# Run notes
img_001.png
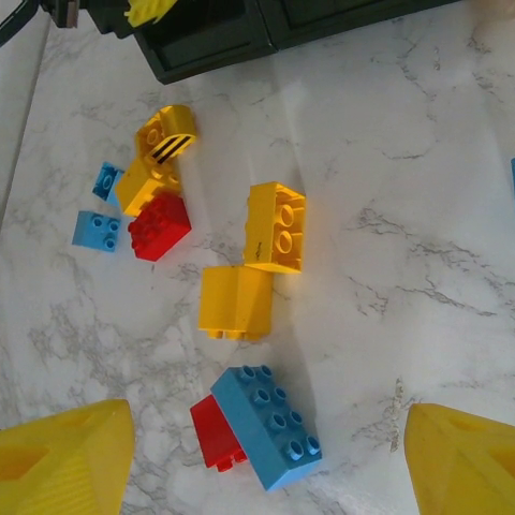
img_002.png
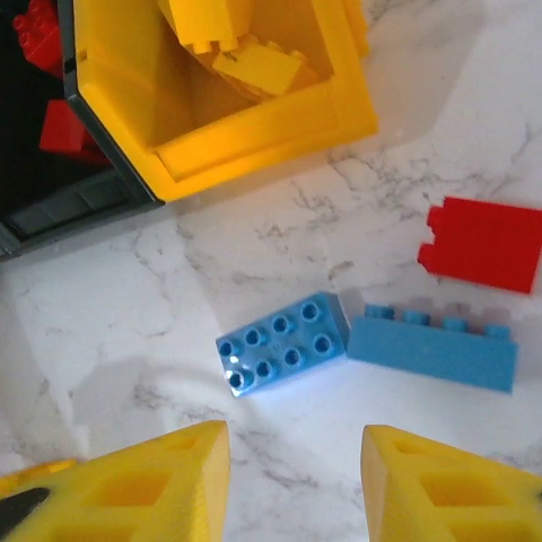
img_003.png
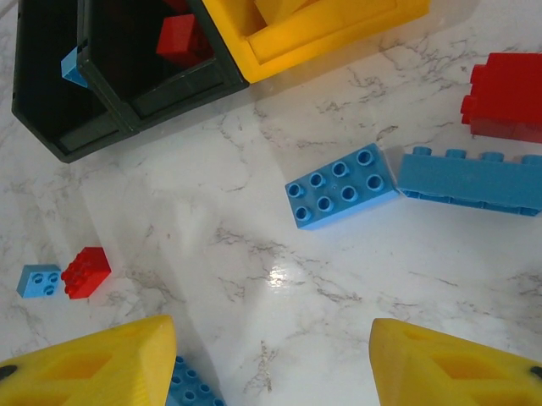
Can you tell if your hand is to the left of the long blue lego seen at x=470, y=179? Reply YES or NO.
YES

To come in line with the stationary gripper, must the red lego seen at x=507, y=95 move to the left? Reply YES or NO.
YES

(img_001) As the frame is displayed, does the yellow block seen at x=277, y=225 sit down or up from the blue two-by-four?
up

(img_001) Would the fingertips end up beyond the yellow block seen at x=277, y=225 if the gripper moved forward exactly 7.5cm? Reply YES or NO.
NO

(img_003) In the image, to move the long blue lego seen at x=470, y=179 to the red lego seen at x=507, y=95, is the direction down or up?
up

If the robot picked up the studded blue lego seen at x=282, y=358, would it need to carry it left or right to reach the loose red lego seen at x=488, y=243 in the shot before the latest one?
right

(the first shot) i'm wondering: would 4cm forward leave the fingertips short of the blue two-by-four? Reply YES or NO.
YES

